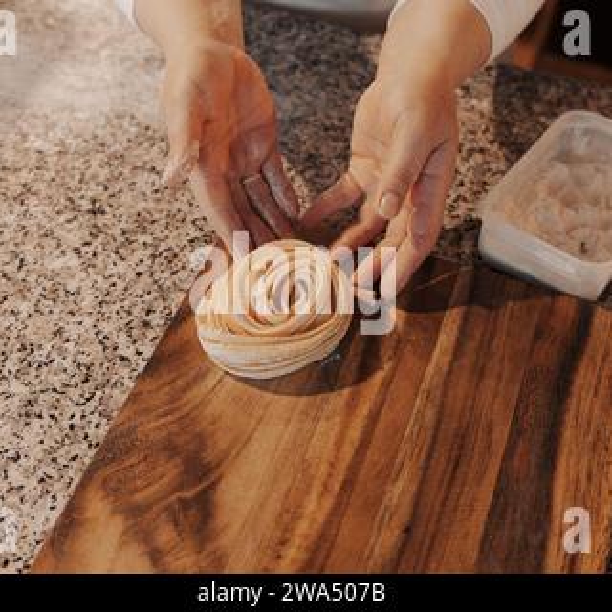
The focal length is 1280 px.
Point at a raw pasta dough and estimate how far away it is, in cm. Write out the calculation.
Position in the image: (276, 310)
Edges: (203, 349), (345, 274)
Apparent size = √((345 - 203)² + (349 - 274)²) = 161 px
True size ≈ 10.9 cm
Depth = focal length · true size / apparent size = 1280 · 10.9 / 161 = 86.7 cm
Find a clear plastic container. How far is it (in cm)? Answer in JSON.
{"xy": [586, 155], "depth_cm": 97.8}
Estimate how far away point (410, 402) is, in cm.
85.8
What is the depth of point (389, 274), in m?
0.908
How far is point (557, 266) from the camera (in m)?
0.907
